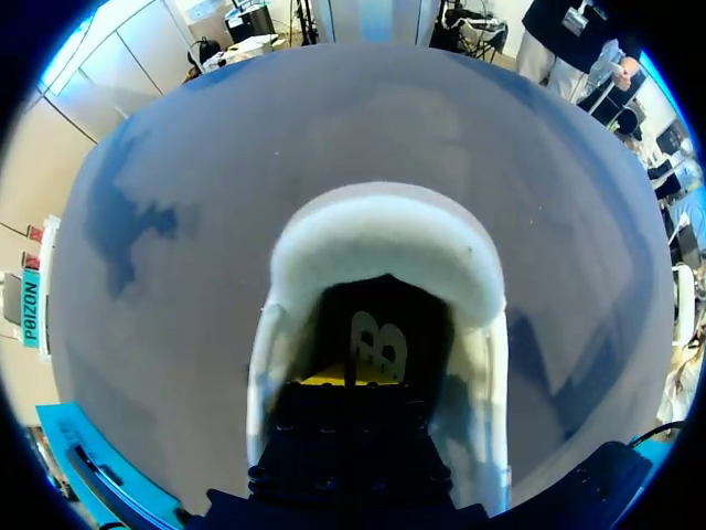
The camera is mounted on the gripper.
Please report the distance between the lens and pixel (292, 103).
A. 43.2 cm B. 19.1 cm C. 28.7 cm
B
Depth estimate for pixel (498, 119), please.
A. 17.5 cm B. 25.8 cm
A
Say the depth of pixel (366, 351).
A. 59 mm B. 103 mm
B
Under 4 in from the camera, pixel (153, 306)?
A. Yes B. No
B
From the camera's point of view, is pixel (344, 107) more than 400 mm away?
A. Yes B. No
B
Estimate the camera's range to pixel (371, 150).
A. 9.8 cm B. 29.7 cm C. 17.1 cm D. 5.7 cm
C
